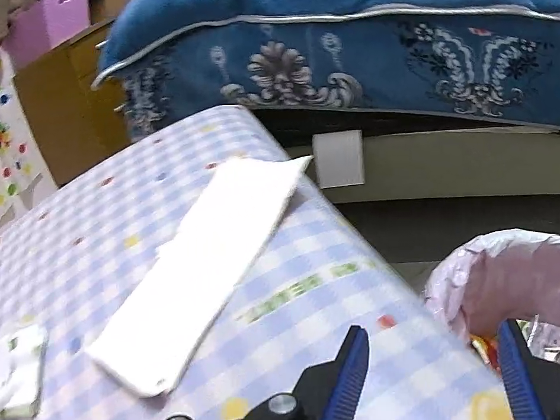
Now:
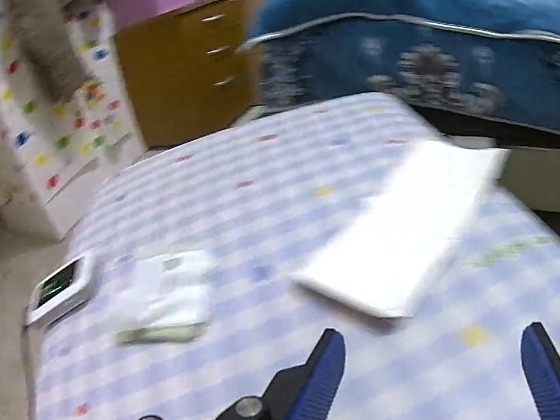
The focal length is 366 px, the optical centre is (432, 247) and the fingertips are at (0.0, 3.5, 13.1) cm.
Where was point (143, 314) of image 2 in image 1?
out of view
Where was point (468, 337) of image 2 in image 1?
[227, 413]
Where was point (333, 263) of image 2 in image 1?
[114, 334]
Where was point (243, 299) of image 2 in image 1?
[63, 374]
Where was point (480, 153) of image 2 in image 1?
[289, 164]
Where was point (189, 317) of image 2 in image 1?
[26, 397]
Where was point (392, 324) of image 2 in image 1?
[162, 399]
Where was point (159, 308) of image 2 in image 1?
[6, 390]
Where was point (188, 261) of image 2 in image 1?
[22, 341]
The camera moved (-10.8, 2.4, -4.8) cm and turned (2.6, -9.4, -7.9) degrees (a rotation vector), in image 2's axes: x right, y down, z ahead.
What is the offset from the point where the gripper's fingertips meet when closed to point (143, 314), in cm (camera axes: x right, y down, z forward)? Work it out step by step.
Same point in image 1: out of view, so can't triangulate
Depth by eye ≈ 18.3 cm
Right of the camera ≈ -19.1 cm
Down from the camera ≈ 4.4 cm
From the fingertips = (right, down, depth) − fingertips = (-19.1, 4.4, 18.3) − (0.0, 3.5, 13.1) = (-19.1, 0.9, 5.2) cm
Would the fingertips close on that exact spot? no
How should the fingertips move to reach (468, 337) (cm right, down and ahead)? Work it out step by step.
Same point in image 1: (227, 413)
Lens distortion: too large to triangulate
Depth by eye ≈ 20.8 cm
Right of the camera = (x − centre x) × depth ÷ focal length = (468 − 432) × 20.8 ÷ 366 = 2.0 cm
Down from the camera = (y − centre y) × depth ÷ focal length = (337 − 247) × 20.8 ÷ 366 = 5.1 cm
From the fingertips = (right, down, depth) − fingertips = (2.0, 5.1, 20.8) − (0.0, 3.5, 13.1) = (2.0, 1.6, 7.7) cm
Would the fingertips close on that exact spot? no
